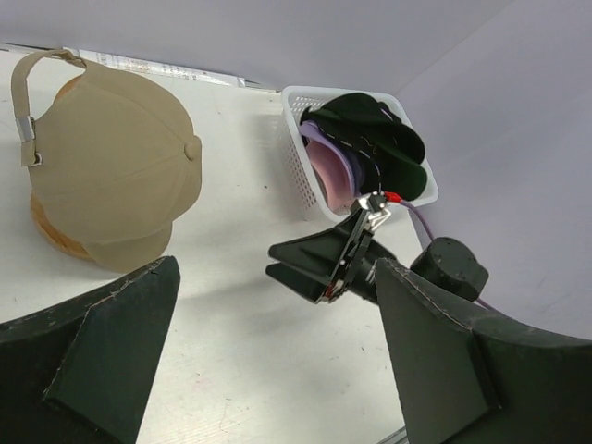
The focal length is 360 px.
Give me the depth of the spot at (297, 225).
~687 mm
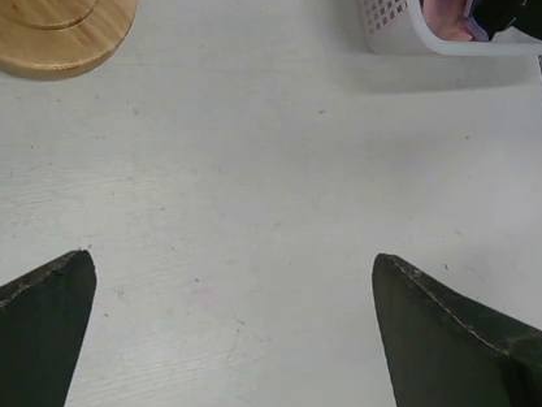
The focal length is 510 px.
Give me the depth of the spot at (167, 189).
~434 mm
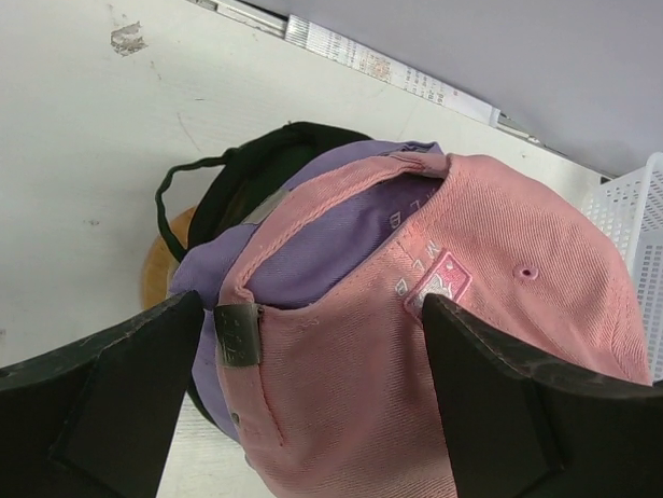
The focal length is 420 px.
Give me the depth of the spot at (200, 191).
~370 mm
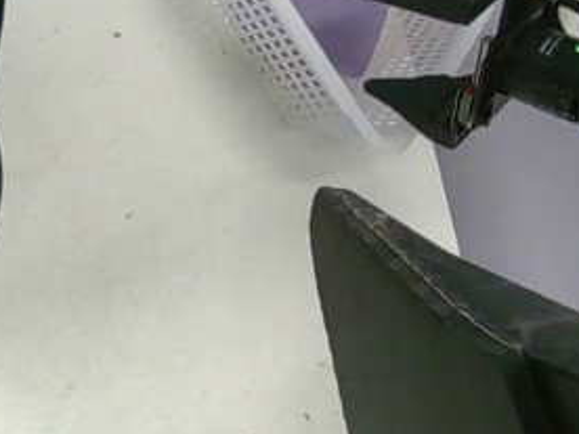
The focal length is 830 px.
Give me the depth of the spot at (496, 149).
~930 mm
